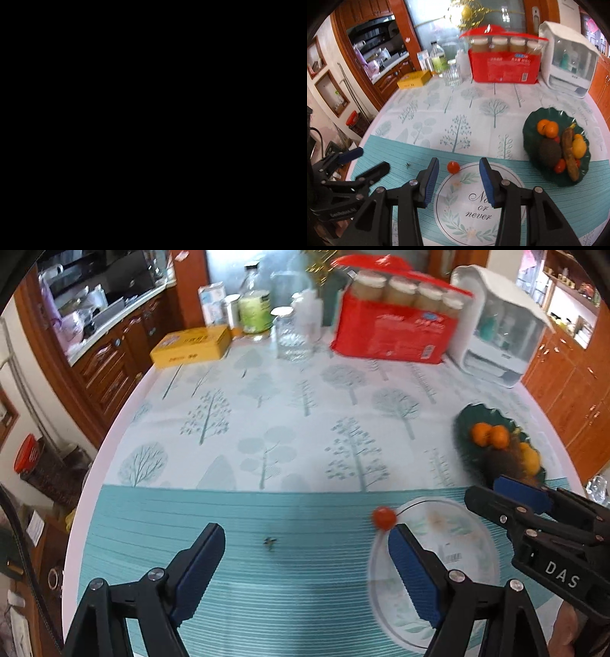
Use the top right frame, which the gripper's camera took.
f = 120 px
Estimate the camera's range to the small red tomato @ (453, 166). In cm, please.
Roughly 24.3 centimeters from the viewpoint.
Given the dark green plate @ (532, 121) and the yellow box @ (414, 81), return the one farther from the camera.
Farther: the yellow box
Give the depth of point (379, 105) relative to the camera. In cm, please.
I'd estimate 108.9 centimeters.
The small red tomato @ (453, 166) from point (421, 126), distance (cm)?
Estimated: 19.2 centimeters.
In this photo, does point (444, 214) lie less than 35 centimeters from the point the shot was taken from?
yes
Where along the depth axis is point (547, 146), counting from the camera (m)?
It's 0.190 meters away.
